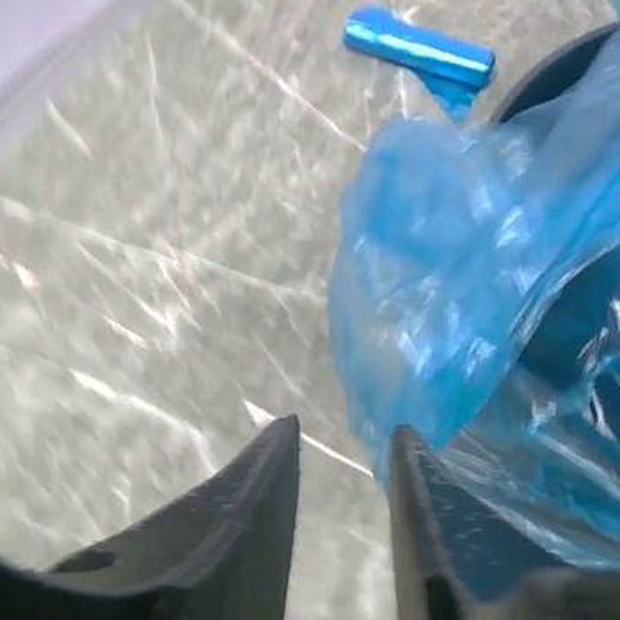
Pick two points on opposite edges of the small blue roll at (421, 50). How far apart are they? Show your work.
True span ≈ 11.9 cm
Edges: (357, 9), (481, 89)
Span in the image = √((481 - 357)² + (89 - 9)²) = 148 px
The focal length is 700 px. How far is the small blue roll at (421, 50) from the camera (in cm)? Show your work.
Depth = focal length · true span / span in the image = 700 · 11.9 / 148 = 56.3 cm
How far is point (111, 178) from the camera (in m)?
0.512
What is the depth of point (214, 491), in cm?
10.3
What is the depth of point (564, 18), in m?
0.578
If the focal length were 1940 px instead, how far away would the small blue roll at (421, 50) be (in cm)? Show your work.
Depth = focal length · true span / span in the image = 1940 · 11.9 / 148 = 156.0 cm
